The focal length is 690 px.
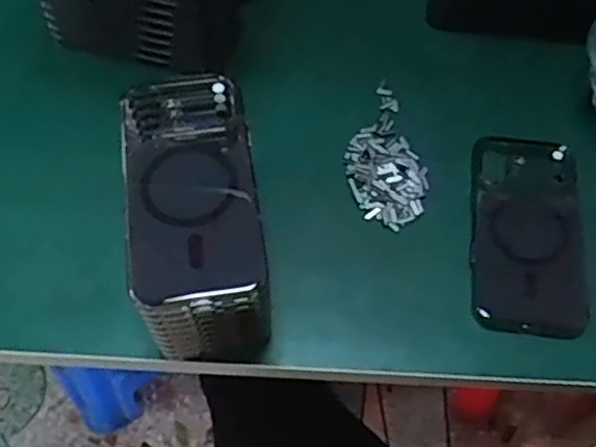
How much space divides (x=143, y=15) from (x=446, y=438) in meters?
0.883

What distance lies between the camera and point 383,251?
49.1 cm

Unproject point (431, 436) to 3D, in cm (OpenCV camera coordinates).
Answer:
(22.0, 35.2, 114.3)

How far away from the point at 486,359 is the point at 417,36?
30.9 cm

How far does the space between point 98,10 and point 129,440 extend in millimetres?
824

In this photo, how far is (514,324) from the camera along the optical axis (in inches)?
17.94

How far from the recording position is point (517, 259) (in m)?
0.479

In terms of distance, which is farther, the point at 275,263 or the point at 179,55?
the point at 179,55

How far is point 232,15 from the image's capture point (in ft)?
1.781

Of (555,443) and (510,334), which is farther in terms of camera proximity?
(555,443)

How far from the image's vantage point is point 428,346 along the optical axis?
0.450 metres

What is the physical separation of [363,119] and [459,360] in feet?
0.748

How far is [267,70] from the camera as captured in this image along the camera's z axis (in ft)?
1.904

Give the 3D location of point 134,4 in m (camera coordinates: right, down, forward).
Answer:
(-0.123, -0.165, 0.520)

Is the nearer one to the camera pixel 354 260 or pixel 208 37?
pixel 354 260

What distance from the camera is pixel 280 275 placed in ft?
1.570

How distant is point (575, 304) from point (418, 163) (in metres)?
0.151

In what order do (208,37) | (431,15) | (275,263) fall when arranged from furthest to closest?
1. (431,15)
2. (208,37)
3. (275,263)

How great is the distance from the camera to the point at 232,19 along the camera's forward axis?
1.787 feet

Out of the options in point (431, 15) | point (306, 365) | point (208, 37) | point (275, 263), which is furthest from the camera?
point (431, 15)

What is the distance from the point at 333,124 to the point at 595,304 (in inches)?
10.04

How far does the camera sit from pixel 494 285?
1.545 feet

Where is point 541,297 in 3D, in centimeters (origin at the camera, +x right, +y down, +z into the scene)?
(16.3, 5.0, 46.2)
